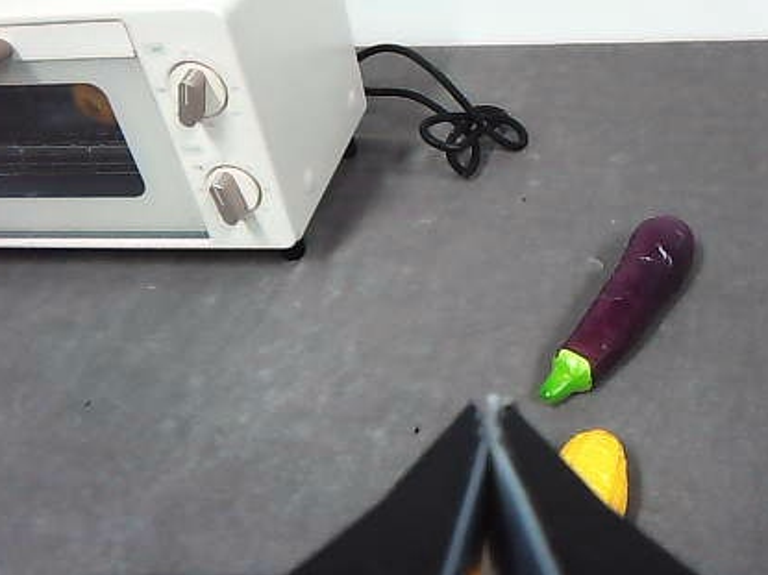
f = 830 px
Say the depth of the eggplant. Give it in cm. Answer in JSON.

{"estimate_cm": 52.0}

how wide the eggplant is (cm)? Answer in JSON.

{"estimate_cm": 3.5}

